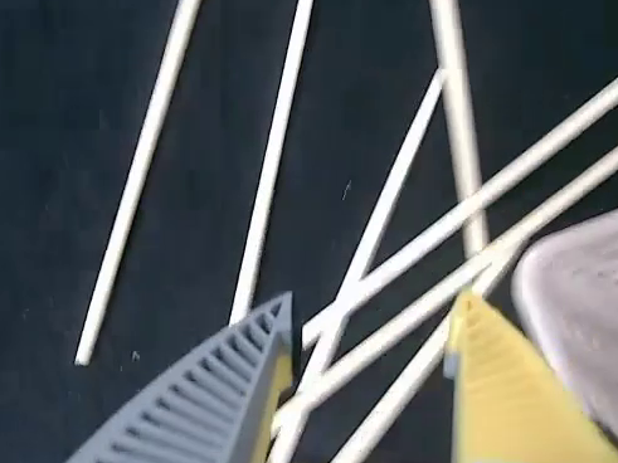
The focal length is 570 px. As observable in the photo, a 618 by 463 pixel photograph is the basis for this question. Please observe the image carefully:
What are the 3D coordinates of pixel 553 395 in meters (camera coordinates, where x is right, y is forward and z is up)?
(0.042, 0.097, -0.028)

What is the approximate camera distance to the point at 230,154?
24.0cm

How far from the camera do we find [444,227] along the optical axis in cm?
23.1

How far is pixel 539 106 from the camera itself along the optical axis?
22.8 cm

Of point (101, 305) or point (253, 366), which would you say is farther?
point (101, 305)

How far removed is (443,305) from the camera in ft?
0.756

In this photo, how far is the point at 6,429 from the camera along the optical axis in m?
0.251

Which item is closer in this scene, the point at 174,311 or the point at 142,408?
the point at 142,408

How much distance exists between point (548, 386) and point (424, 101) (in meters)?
0.155

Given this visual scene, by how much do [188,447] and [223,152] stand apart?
168mm

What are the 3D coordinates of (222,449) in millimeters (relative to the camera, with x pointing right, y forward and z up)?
(-13, 86, -32)

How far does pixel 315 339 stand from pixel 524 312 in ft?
0.276

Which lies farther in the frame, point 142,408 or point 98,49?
point 98,49

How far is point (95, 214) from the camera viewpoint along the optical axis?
0.806ft

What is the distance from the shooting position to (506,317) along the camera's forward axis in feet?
0.749

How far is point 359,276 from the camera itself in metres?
0.232

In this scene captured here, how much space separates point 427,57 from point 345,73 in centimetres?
3.4

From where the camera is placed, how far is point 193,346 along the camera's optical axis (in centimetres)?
24.1

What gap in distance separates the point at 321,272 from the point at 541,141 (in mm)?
103

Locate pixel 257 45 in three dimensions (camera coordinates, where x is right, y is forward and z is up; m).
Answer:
(-0.022, 0.240, 0.078)

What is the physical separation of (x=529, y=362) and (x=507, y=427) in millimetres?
21
